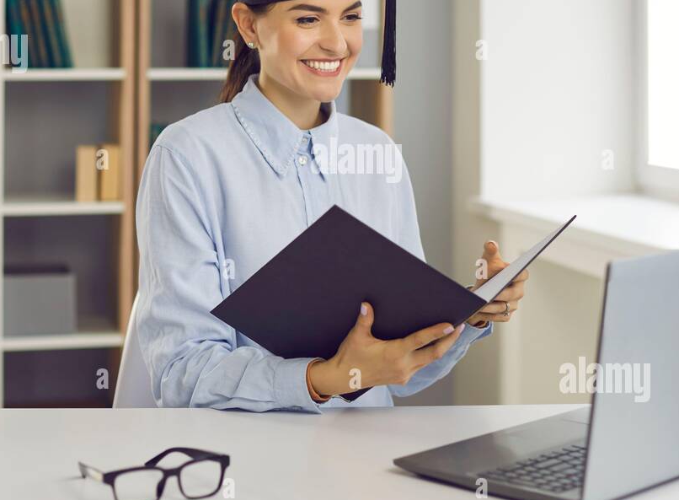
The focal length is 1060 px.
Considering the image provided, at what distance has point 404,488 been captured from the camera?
1.11m

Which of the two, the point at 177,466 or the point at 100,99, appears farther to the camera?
the point at 100,99

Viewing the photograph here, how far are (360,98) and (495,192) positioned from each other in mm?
547

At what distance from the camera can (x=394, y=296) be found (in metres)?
1.22

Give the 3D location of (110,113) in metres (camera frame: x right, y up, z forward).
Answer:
(-0.75, 0.45, 3.49)

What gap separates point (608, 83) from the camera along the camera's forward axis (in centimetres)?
336

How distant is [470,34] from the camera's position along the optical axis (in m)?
3.47

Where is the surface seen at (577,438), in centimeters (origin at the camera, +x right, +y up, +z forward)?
(28, -22, 125)

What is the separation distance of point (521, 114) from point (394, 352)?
222 centimetres

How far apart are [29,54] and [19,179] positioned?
0.47 m

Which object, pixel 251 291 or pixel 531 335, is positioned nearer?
pixel 251 291

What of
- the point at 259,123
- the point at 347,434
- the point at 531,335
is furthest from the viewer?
the point at 531,335

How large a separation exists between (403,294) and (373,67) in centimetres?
228

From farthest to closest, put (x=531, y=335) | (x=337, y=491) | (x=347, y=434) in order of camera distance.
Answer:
1. (x=531, y=335)
2. (x=347, y=434)
3. (x=337, y=491)

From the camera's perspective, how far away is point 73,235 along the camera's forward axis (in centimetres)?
355

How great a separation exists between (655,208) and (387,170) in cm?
146

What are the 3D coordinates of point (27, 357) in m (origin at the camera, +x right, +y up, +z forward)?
(-1.02, -0.35, 3.53)

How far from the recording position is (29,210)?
125 inches

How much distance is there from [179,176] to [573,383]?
77.6 inches

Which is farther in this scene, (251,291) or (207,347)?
(207,347)

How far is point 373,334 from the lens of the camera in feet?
4.27

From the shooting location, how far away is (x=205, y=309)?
1494 mm

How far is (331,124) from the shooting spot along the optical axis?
1.76 meters
